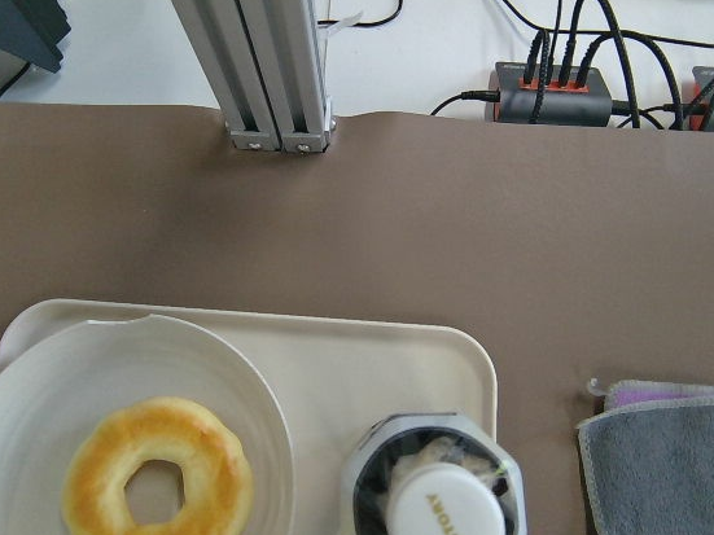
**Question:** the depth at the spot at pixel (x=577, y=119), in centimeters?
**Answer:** 46.5 cm.

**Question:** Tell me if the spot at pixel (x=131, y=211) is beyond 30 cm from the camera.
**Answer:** Yep.

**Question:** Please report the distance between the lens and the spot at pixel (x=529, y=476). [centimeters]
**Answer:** 36.0 cm.

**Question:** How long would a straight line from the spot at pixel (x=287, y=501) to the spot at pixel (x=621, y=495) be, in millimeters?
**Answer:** 193 mm.

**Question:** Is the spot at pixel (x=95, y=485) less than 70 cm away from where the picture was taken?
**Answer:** Yep.

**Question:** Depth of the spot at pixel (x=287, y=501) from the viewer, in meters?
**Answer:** 0.339 m.

